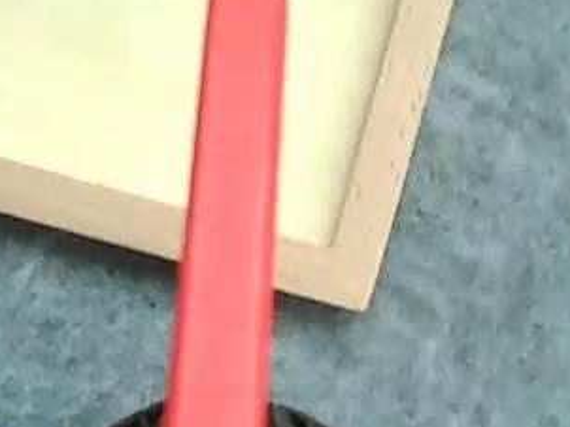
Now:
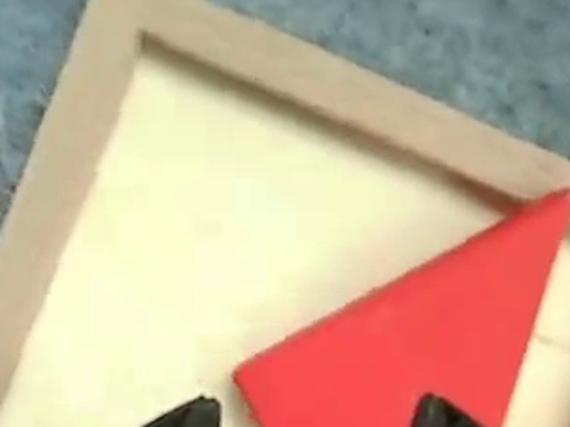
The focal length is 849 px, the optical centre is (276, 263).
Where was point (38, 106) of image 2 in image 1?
out of view
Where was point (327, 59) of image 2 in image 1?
out of view
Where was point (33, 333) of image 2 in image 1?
out of view
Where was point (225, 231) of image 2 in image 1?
out of view
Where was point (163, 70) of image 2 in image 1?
out of view
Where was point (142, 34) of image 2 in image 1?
out of view
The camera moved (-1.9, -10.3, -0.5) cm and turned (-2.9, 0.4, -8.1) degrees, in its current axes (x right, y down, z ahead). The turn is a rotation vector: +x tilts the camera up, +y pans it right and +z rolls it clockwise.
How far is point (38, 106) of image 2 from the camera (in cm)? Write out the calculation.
In image 1: out of view, so can't triangulate
Depth by eye: about 16.1 cm
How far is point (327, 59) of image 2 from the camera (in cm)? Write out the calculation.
In image 1: out of view, so can't triangulate
Depth by eye: about 15.3 cm
